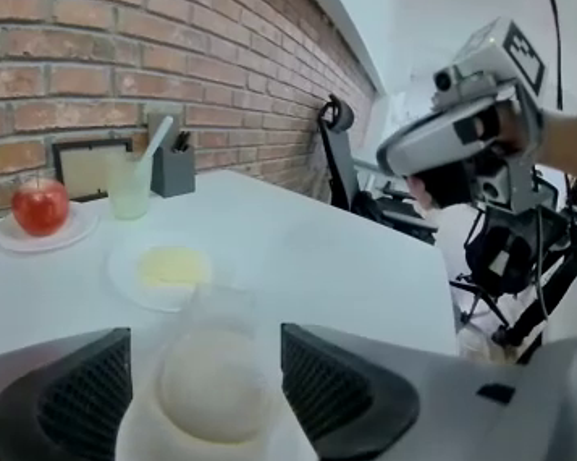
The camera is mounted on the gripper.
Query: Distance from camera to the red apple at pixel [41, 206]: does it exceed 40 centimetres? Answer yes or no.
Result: no
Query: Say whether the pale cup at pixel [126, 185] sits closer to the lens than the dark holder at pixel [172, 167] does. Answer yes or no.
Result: yes
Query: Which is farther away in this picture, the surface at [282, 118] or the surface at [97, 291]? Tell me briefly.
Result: The surface at [282, 118] is more distant.
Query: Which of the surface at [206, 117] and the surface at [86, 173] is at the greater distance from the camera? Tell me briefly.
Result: My answer is the surface at [206, 117].
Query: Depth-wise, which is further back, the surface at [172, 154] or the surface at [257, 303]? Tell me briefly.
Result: That would be the surface at [172, 154].
